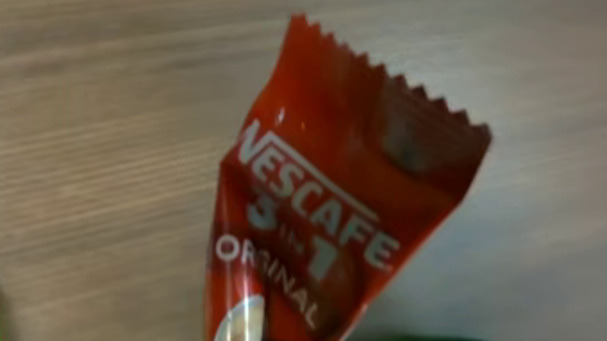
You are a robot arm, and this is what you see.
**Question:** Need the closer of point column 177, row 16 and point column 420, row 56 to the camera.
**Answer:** Point column 177, row 16

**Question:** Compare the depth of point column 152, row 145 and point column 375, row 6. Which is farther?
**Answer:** Point column 375, row 6

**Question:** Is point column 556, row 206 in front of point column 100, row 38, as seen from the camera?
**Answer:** Nope

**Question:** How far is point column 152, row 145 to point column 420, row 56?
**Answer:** About 11.0 cm

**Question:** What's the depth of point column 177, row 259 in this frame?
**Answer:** About 17.9 cm

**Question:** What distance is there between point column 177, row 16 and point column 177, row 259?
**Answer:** About 7.6 cm

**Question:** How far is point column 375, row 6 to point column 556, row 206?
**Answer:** About 12.4 cm

